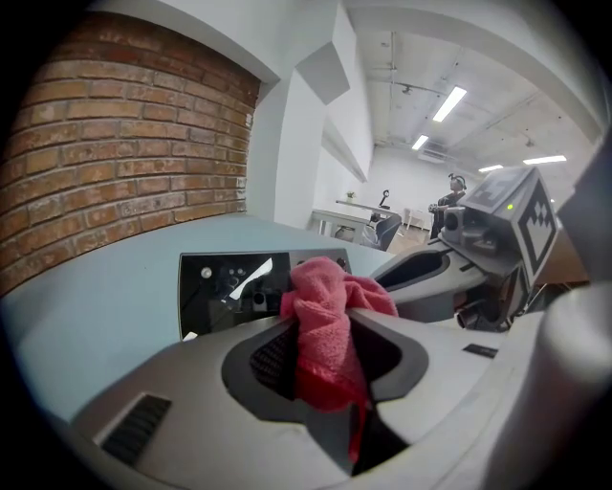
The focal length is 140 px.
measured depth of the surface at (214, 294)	3.5 inches
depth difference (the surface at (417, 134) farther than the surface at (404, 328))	119.6 inches
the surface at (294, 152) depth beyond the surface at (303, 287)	20.6 inches
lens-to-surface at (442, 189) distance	147.4 inches
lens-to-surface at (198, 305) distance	3.2 inches
